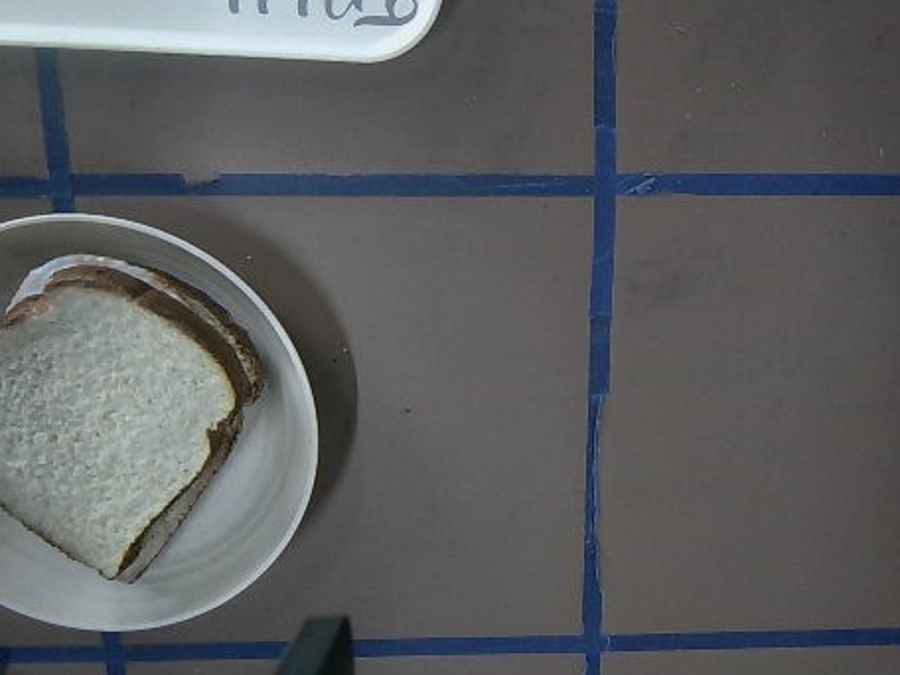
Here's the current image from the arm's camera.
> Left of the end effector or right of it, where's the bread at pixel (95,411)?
Left
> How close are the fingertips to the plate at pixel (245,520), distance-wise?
33.1 cm
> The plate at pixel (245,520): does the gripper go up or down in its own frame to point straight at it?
Down
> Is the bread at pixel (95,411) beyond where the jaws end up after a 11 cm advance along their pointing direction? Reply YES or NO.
YES
